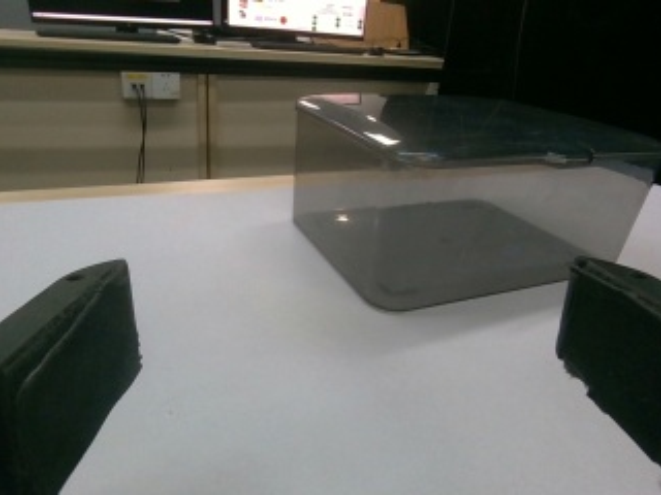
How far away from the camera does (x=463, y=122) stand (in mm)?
312

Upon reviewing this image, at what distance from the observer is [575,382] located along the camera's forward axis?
24.3cm

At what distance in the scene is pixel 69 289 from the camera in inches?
2.94

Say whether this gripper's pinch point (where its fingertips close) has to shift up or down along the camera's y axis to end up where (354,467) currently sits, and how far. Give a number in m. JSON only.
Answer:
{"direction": "down", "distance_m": 0.081}

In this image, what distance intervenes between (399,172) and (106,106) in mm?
1328

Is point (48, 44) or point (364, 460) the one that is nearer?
point (364, 460)

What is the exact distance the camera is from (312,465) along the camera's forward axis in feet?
0.593

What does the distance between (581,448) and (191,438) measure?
17.1cm

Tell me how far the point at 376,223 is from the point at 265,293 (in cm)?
8.5

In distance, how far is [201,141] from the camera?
1.497 m

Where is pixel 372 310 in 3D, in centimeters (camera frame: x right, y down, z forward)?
(2.6, 3.9, 28.4)

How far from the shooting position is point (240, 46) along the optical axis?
154.2 cm

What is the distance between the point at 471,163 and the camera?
24.9 centimetres

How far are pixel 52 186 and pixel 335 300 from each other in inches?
54.04

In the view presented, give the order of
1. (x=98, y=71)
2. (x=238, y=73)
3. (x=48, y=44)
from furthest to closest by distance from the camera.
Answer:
(x=238, y=73) > (x=98, y=71) > (x=48, y=44)

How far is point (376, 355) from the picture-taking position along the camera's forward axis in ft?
0.805

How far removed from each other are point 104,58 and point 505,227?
4.290ft

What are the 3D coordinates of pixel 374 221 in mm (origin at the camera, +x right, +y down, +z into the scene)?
(26, -15, 267)

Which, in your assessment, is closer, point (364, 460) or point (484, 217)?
point (364, 460)

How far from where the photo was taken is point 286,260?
1.078ft

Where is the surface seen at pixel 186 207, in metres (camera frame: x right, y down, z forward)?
(-0.131, -0.037, 0.400)

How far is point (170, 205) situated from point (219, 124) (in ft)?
3.956

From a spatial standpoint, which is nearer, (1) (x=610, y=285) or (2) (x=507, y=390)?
(1) (x=610, y=285)

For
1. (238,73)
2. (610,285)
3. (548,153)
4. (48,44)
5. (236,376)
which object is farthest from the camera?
(238,73)

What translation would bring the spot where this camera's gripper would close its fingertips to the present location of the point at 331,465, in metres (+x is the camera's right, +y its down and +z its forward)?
(-0.002, 0.081, 0.068)

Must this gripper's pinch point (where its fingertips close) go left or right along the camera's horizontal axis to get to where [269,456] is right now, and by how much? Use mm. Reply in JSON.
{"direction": "left", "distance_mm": 27}

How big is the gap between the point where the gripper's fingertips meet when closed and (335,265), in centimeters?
21.0
